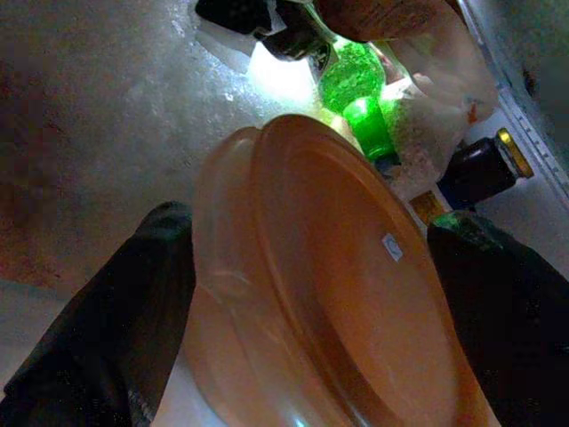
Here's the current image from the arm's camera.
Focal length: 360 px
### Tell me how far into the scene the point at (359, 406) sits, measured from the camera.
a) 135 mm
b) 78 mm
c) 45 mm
b

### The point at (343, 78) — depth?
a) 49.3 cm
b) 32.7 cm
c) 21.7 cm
b

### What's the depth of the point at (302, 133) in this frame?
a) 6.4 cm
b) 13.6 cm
b

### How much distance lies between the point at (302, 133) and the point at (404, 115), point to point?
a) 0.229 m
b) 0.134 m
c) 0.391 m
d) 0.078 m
a

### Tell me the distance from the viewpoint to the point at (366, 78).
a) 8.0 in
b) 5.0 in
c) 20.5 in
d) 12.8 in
d

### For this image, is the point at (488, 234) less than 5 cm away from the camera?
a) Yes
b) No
b

